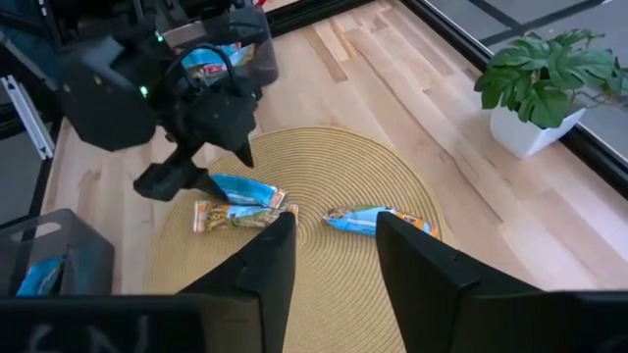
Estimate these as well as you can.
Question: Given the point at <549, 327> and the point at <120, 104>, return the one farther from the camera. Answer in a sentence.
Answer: Of the point at <549, 327> and the point at <120, 104>, the one with the larger depth is the point at <120, 104>.

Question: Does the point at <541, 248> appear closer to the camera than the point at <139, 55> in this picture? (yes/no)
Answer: No.

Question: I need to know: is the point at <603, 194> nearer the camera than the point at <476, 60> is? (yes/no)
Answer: Yes.

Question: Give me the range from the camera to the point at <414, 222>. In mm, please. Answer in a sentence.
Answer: From the lens, the point at <414, 222> is about 357 millimeters away.

